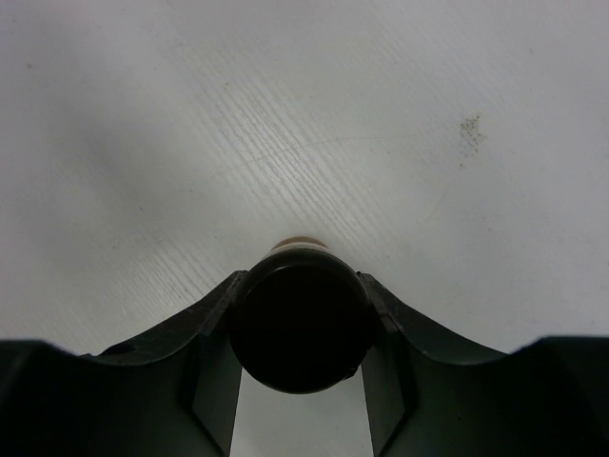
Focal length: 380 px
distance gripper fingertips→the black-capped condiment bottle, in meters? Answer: 0.04 meters.
